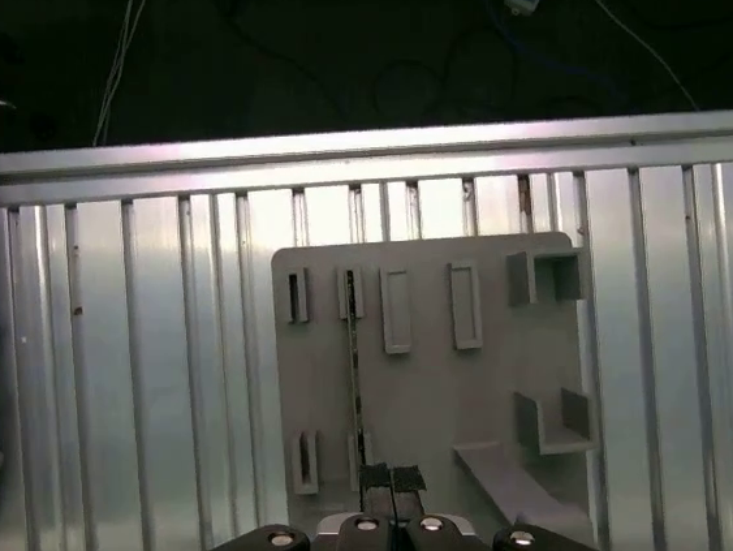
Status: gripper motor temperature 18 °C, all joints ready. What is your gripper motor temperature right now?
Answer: My gripper motor is at 18 °C.
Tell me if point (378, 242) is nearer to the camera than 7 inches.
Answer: Nope.
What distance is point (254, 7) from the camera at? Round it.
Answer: 47 inches.
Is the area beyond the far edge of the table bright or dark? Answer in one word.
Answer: Dark
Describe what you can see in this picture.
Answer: A gripper at the bottom of the view reaches over a grey plate with raised slots and brackets, which lies on a grooved metal table with loose cables in the dark beyond it.
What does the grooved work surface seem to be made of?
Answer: It seems to be made of bare, shiny metal, probably aluminium.
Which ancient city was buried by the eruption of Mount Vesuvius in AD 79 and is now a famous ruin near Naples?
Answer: Pompeii
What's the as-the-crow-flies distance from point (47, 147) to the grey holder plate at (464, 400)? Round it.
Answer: 47 inches.
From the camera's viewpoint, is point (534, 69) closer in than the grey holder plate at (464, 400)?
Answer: Nope.
